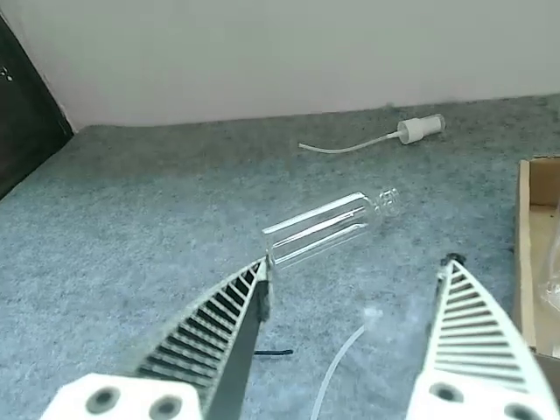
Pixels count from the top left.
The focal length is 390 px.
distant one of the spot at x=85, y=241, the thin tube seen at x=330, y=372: spot at x=85, y=241
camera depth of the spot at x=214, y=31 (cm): 44
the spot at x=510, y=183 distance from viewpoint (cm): 32
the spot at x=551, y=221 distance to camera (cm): 28
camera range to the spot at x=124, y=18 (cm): 45
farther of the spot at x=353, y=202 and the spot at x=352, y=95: spot at x=352, y=95
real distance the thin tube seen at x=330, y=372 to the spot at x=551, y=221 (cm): 19
